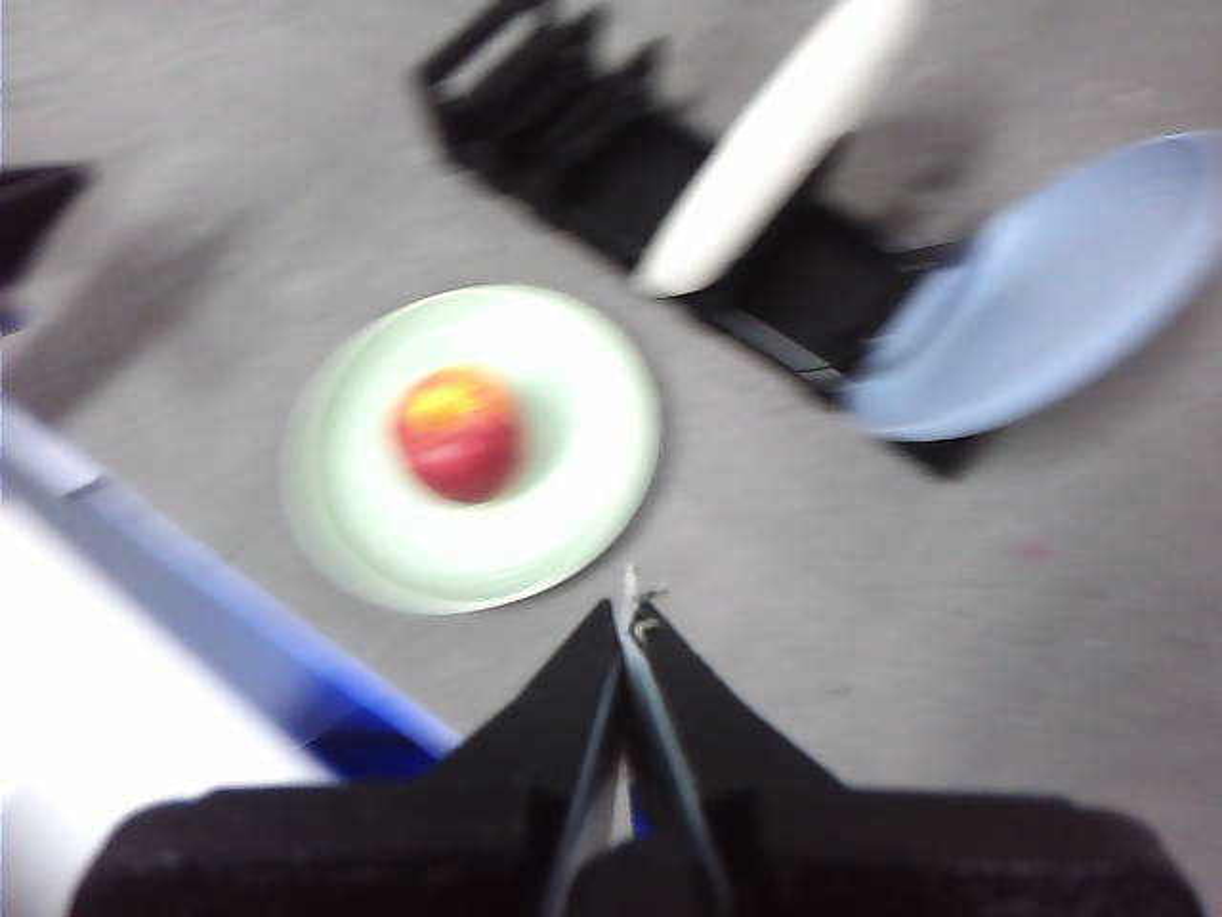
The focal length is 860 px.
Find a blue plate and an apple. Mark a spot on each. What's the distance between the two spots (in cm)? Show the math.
Blue plate: pixel (1070, 287), depth ≈ 43.7 cm
Apple: pixel (461, 432), depth ≈ 44.3 cm
Difference in the image plane ≈ 31.8 cm
Depth difference = 44.3 - 43.7 = 0.6 cm
Straight-line distance = √(difference in the image plane² + depth difference²) = √(31.8² + 0.6²) = 31.8 cm
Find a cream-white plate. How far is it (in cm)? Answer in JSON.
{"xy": [774, 144], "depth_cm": 37.3}
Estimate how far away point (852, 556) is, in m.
0.476
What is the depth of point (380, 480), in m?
0.498
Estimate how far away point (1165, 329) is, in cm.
52.1
